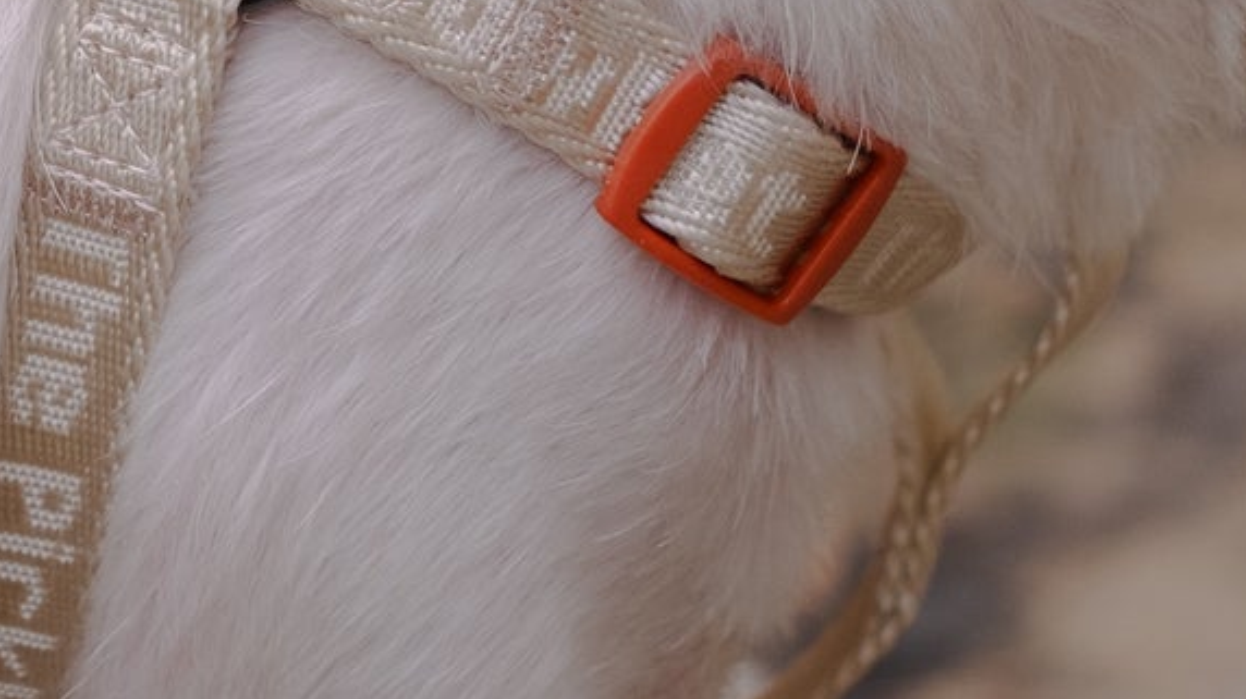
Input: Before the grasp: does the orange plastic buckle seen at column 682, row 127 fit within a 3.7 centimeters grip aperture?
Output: Yes
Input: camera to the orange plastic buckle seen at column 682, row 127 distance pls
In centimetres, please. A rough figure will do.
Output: 41
